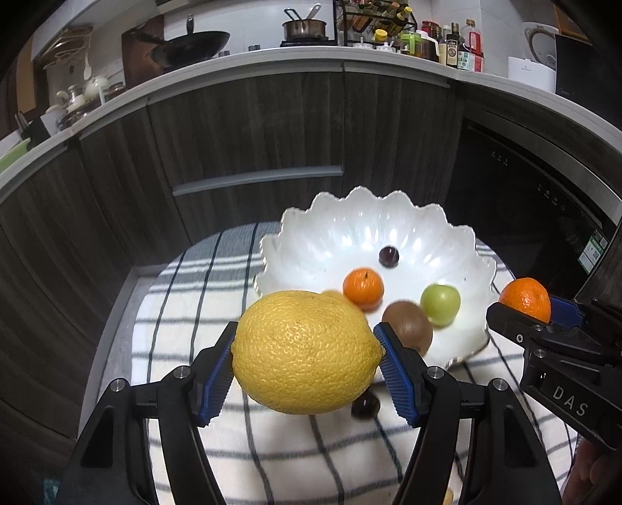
Operator: In three-dimensional space, how far apart are the point at [371, 208] and the point at [268, 345]?
Robot: 31.7 cm
Operator: In the actual world, the point at [355, 123] is how far from the point at [264, 157]?
Robot: 29.8 cm
Operator: Tell me: the point at [138, 364] or the point at [152, 318], which is nearer the camera?
Robot: The point at [138, 364]
Operator: What's the depth of the point at [355, 123] in this frame?
Robot: 61.9 cm
Operator: i need the depth for the point at [268, 345]
Robot: 7.5 cm
Operator: If I'm looking through this camera, how far away is the point at [371, 208]?
Robot: 35.1 cm
Operator: How far is the point at [138, 364] located from the point at [222, 163]?
Robot: 63.8 cm
Operator: Depth to the point at [222, 163], please.
Robot: 67.7 cm
